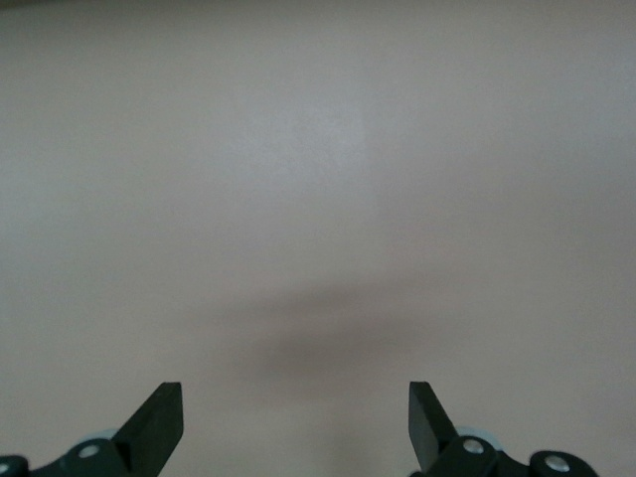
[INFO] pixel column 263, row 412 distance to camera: 65 centimetres.
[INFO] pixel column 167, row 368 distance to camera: 64 centimetres.
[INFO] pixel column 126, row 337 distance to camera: 63 centimetres.
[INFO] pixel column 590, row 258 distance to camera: 62 centimetres.
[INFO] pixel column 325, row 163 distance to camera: 60 centimetres.
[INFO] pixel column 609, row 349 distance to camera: 64 centimetres.
